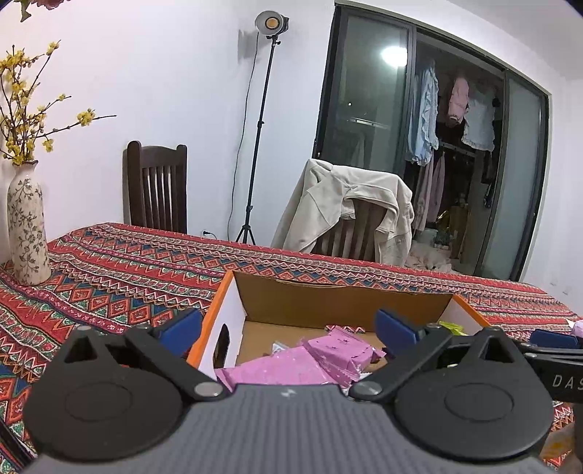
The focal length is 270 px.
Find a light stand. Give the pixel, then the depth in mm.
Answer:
[255,145], 1666 mm

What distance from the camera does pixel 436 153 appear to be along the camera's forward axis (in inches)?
109.49

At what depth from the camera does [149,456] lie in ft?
0.111

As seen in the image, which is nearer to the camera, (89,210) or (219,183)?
(89,210)

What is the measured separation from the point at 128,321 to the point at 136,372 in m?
0.287

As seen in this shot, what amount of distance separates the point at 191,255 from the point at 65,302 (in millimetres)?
279

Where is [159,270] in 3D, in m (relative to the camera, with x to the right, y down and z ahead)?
(-0.226, 0.048, 0.437)

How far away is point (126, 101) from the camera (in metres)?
0.606

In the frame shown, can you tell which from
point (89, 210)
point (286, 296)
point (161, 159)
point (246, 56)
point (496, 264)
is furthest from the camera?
point (496, 264)

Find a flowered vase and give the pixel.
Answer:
(27, 226)

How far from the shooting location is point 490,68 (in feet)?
5.269

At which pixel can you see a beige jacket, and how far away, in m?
(346, 211), 1.134 m

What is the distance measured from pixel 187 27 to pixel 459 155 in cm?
342.6

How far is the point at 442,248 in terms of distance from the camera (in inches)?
133.68

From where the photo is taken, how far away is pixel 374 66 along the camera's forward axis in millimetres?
1686

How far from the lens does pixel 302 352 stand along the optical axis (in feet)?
0.755

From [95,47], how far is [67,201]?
0.388m

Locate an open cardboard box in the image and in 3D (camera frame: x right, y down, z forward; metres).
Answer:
(338, 297), at (0.063, 0.069, 0.339)

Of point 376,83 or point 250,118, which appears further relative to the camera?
point 376,83

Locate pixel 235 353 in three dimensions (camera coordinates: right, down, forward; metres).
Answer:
(-0.057, 0.118, 0.271)

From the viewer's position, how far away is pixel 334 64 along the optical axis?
1650 millimetres
